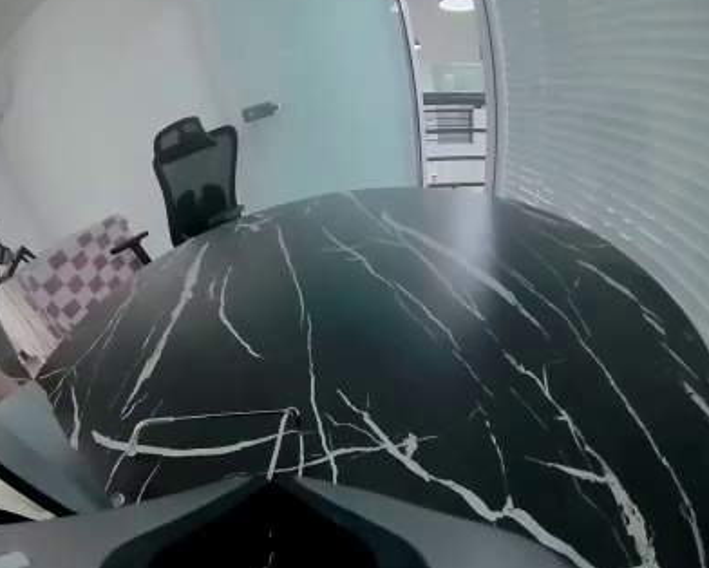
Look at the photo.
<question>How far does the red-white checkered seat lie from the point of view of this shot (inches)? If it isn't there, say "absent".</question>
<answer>Roughly 35.9 inches</answer>
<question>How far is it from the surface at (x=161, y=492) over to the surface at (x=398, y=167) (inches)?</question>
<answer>Roughly 69.2 inches</answer>
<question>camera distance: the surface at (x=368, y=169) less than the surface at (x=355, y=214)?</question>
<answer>No</answer>
